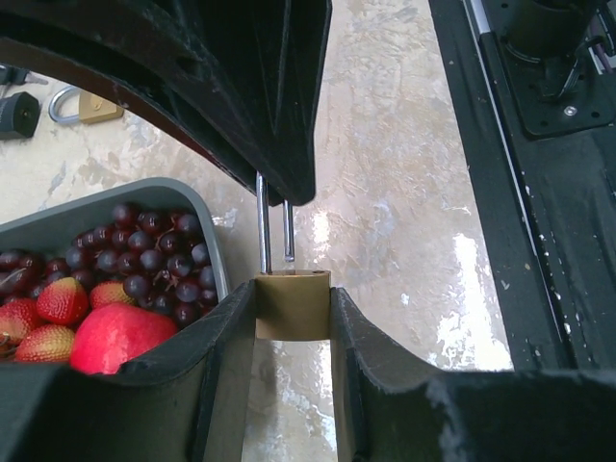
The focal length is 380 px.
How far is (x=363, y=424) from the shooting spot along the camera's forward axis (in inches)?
2.72

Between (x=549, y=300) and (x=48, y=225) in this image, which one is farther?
(x=48, y=225)

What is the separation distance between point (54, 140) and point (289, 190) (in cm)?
44.4

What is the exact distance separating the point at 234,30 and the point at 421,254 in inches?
9.75

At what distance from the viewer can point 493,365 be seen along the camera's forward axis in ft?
0.916

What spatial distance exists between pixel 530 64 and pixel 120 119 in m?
0.441

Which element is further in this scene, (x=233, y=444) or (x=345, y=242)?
(x=345, y=242)

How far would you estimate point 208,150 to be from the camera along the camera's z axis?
0.443 ft

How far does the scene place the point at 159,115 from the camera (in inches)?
4.82

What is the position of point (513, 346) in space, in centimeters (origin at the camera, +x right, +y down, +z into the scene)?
(15.3, 8.6, 28.5)

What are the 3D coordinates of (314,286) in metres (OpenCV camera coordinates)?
(0.000, 0.020, 0.141)

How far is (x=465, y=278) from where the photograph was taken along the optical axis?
0.304m

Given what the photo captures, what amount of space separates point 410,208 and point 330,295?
0.212m

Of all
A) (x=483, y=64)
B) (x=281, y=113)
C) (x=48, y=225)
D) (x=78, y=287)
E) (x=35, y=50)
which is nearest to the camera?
(x=35, y=50)

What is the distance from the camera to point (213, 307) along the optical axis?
1.023 ft

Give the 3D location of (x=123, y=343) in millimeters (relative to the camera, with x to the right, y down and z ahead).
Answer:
(-137, 78, 267)

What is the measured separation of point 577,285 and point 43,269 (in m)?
0.461

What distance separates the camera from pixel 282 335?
0.148m

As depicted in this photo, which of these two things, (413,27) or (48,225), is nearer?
(48,225)

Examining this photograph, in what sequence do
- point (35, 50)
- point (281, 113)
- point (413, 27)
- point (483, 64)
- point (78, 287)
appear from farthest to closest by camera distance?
1. point (413, 27)
2. point (483, 64)
3. point (78, 287)
4. point (281, 113)
5. point (35, 50)

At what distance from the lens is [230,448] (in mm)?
96

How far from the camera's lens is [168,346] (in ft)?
0.270

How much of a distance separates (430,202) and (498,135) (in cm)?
9.3
